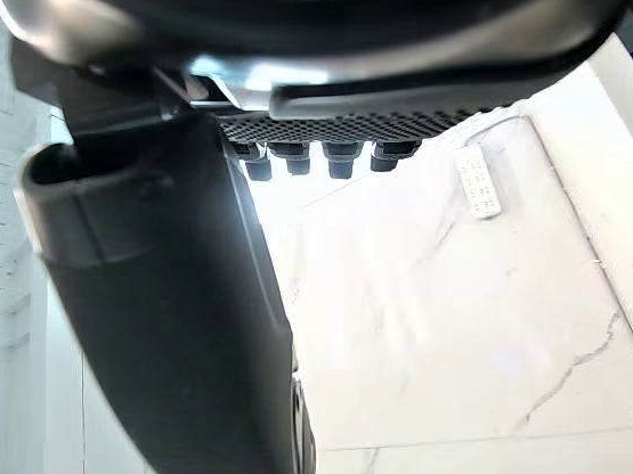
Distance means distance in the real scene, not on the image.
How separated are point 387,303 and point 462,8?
3.530ft

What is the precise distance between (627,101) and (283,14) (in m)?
0.56

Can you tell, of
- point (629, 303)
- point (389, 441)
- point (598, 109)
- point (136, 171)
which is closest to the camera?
point (136, 171)

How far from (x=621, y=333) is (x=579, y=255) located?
189mm

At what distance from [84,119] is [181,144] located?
0.01 metres

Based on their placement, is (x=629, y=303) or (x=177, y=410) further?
(x=629, y=303)

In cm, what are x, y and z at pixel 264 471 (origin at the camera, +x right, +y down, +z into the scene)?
(-1.0, 4.4, 6.4)

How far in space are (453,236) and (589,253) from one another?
31.2 centimetres

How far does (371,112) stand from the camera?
0.217 feet

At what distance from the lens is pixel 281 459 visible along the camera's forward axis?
0.07 m

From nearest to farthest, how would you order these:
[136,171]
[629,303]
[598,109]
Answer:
[136,171], [598,109], [629,303]

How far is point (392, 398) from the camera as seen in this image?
1.01 meters

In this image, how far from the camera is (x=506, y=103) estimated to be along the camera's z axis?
6.5 centimetres

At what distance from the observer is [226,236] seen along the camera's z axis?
0.06 meters

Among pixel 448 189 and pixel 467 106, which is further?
pixel 448 189

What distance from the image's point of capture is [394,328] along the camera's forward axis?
104.7 centimetres

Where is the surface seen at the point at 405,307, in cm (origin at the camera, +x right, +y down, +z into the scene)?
(26.8, 21.1, 103.9)

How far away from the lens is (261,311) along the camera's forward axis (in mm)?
62

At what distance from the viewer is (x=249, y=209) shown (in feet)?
0.21

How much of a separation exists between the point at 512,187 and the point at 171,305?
106.1 cm

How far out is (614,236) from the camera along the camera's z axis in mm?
640

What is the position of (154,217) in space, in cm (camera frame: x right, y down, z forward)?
(-2.3, -0.3, 4.8)
